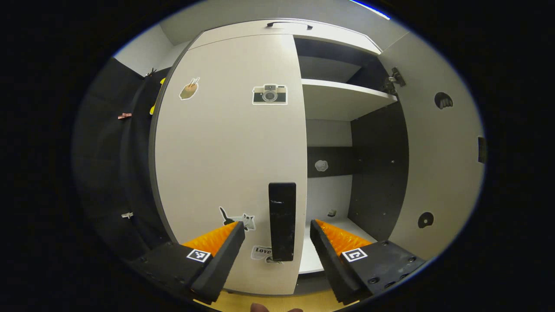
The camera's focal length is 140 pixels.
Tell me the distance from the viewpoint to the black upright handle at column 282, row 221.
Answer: 153 mm
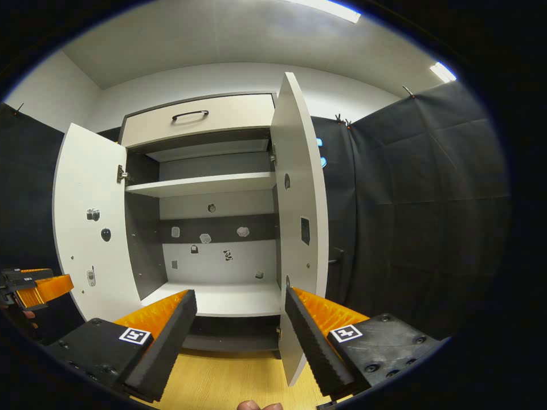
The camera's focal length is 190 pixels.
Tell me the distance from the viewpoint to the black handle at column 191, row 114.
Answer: 423 mm
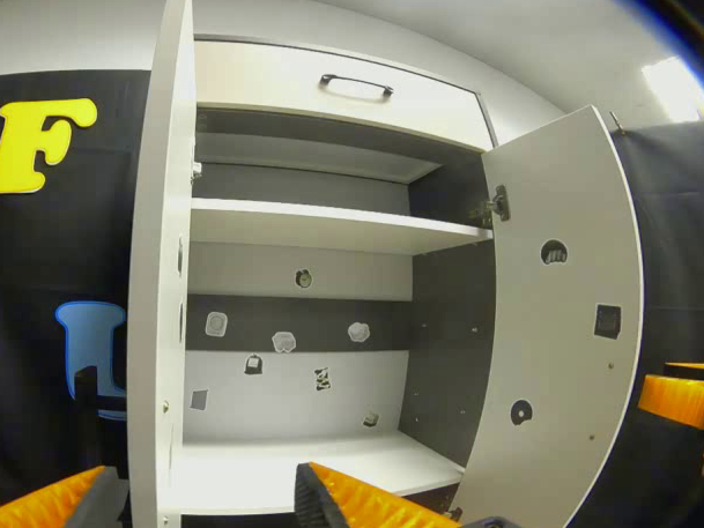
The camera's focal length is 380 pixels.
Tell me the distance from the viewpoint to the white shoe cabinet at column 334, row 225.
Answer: 543 mm
